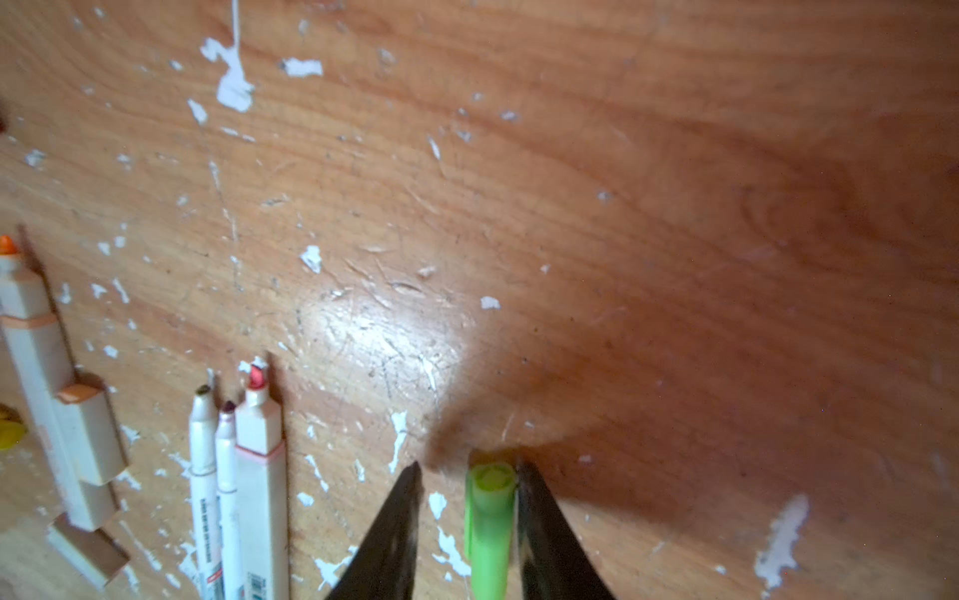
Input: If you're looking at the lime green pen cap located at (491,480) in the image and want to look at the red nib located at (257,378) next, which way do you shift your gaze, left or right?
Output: left
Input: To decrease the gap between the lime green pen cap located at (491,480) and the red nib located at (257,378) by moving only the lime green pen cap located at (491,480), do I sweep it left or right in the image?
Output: left
